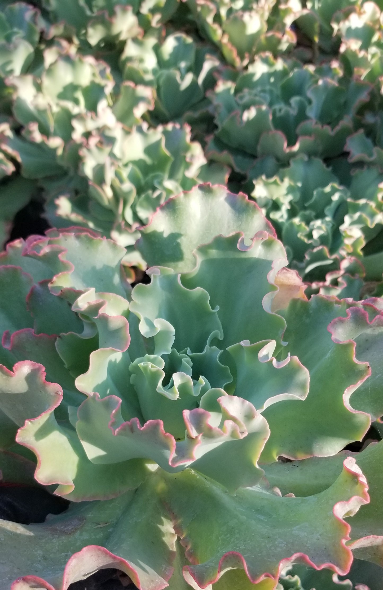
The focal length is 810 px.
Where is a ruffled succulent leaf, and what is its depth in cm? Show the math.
Location: (318, 389)
Endpoints: (311, 455), (324, 298)
Size in pixels = sqrt((324 - 311)**2 + (455 - 298)**2) = 158 px
Physical size ~ 13.0 cm
Distance = focal length * physical size / size in pixels = 810 * 13.0 / 158 = 66.6 cm
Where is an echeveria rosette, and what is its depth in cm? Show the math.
Location: (129, 181)
Endpoints: (49, 218), (199, 145)
Size in pixels = sqrt((199 - 49)**2 + (218 - 145)**2) = 167 px
Physical size ~ 18.5 cm
Distance = focal length * physical size / size in pixels = 810 * 18.5 / 167 = 89.7 cm
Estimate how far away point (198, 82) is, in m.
0.989
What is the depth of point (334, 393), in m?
0.652
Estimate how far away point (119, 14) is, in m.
0.972
